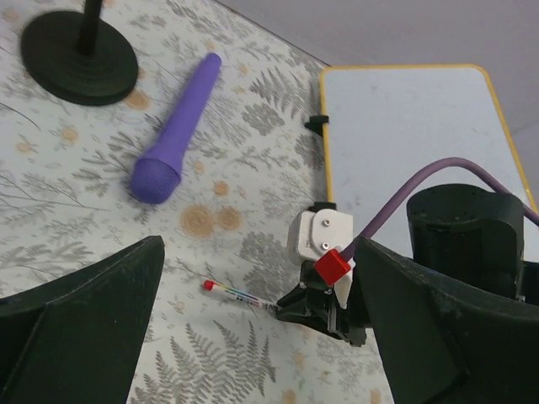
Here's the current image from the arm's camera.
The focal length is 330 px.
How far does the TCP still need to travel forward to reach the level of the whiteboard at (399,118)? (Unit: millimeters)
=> 352 millimeters
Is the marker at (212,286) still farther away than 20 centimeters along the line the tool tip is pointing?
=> no
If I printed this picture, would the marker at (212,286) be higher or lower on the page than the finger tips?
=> lower
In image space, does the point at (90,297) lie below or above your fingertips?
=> below
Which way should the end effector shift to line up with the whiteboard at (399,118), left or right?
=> right
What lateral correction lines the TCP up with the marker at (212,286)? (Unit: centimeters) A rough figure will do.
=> left: 5 centimeters
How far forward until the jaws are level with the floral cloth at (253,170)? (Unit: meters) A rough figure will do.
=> 0.24 meters
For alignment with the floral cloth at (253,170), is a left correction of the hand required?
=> yes
